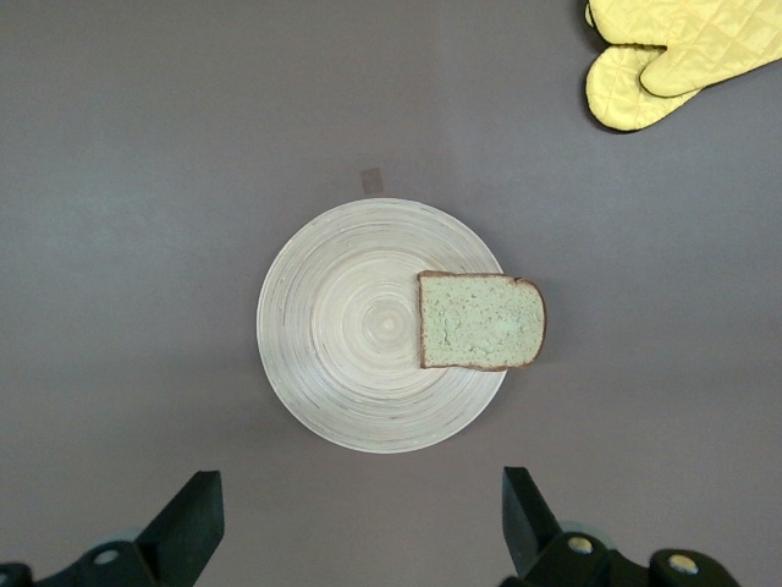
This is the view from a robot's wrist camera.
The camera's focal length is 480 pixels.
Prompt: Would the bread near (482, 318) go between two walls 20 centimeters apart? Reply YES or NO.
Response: YES

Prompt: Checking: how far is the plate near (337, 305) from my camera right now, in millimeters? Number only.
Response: 581

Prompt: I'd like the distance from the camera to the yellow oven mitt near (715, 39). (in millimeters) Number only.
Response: 525

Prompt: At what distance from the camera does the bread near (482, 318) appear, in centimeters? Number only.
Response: 53.5

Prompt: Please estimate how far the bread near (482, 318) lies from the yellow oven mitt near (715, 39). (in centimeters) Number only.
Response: 40.6

